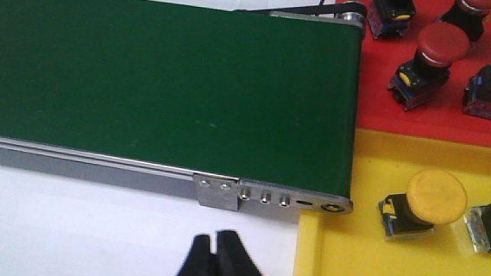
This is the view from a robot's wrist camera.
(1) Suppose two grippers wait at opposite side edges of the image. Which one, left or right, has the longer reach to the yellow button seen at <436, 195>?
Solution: left
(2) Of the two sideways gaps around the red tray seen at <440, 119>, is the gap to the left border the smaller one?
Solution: no
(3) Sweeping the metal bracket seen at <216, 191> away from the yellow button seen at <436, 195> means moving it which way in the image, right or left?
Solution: left
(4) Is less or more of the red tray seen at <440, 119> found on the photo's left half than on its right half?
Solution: less
